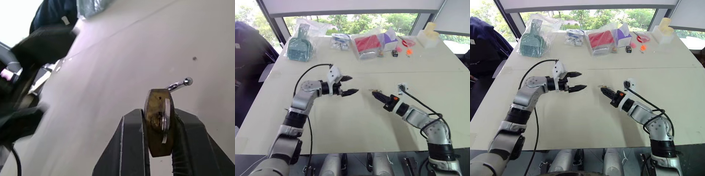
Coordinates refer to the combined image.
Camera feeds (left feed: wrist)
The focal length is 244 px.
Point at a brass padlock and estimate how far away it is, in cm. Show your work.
Location: (158, 112)
Endpoints: (159, 88), (159, 156)
Size in the image = 156 - 88 = 68 px
Actual size ~ 2.7 cm
Distance from the camera = focal length * actual size / size in the image = 244 * 2.7 / 68 = 9.7 cm
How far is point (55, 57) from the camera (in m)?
0.191
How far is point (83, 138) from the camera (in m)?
0.294
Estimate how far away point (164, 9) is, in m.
0.280
